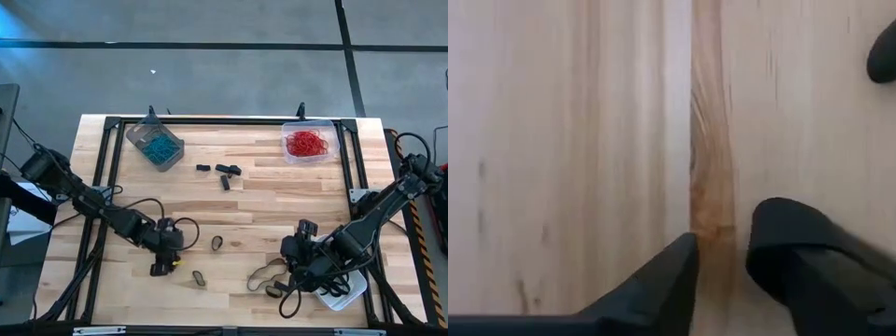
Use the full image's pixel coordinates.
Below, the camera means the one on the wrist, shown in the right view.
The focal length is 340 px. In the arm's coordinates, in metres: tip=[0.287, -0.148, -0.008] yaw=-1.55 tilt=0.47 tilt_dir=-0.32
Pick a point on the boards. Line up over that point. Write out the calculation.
Boards: pixel (719, 259)
Going straight down, the gripper lands at: (742, 248)
Offset right in the image ~ -0.007 m
Offset up in the image ~ -0.004 m
Image right, in the arm's axes = (cos(yaw), sin(yaw)) = (cos(-1.55), sin(-1.55)) = (0.021, -1.000)
Image up, in the arm's axes = (-sin(yaw), cos(yaw)) = (1.000, 0.021)
Move = offset right * image right + offset up * image up = -0.007 * (0.021, -1.000) + (-0.004) * (1.000, 0.021) = (-0.004, 0.007) m
Goal = tip + move = (0.287, -0.148) + (-0.004, 0.007) = (0.283, -0.141) m
Distance to move = sqrt((-0.004)**2 + 0.007**2) = 0.008 m
Lined up before moving (within 0.02 m)? 0.008 < 0.02, so yes
